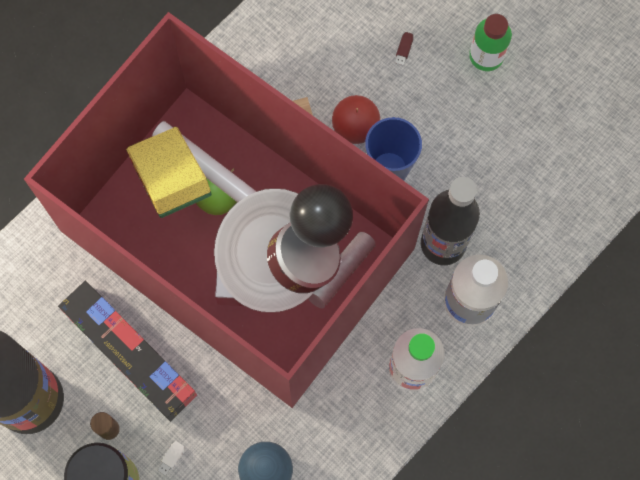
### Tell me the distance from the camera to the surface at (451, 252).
1.6 metres

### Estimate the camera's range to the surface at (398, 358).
1.5 metres

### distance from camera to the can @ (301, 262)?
1.5 metres

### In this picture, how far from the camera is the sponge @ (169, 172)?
1.5 metres

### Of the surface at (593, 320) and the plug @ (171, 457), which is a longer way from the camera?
the surface at (593, 320)

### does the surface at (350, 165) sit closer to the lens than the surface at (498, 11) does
yes

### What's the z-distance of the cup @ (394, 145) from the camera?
1.7 metres

